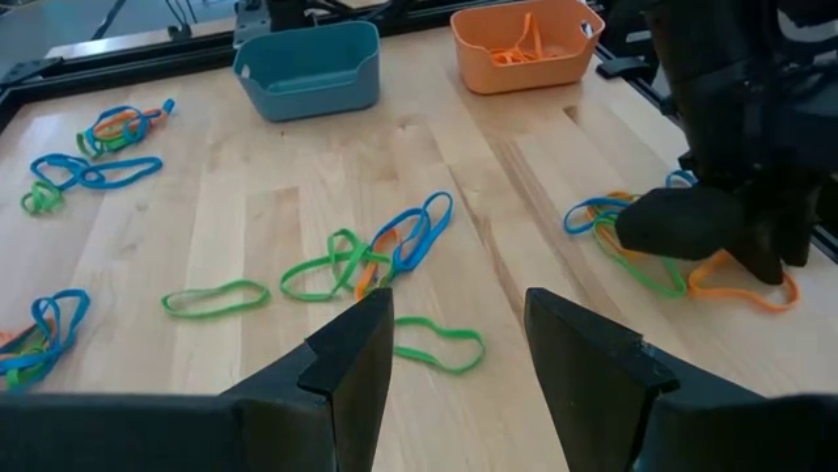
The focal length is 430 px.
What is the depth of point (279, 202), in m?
0.383
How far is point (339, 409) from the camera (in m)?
0.060
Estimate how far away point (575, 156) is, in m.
0.393
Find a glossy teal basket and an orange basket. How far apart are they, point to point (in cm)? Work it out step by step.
Glossy teal basket: pixel (307, 70), depth ≈ 51.1 cm
Orange basket: pixel (525, 41), depth ≈ 51.2 cm
Offset across the image ≈ 26.7 cm
Depth offset = 51.2 − 51.1 = 0.1 cm
Straight-line distance = √(offset across the image² + depth offset²) = √(26.7² + 0.1²) = 26.7 cm
